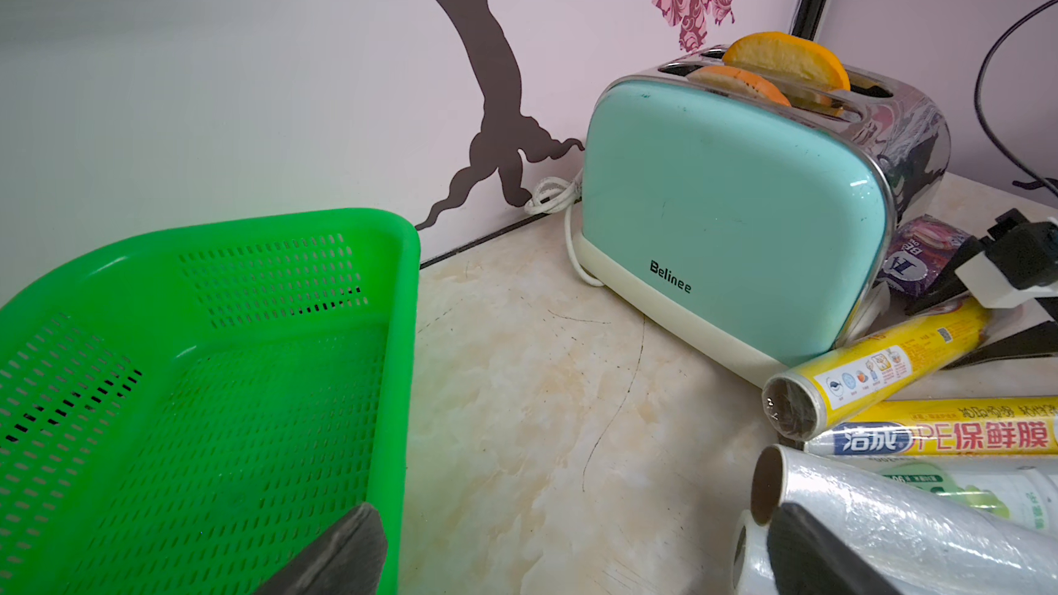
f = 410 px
If the photo were mistakenly rotated 180 degrees and then flipped left-to-right, which side of centre would the toaster be on, left or right? right
Where would you grab the toaster, its left or right side, to pull it out toward the nearest side edge of the image? right
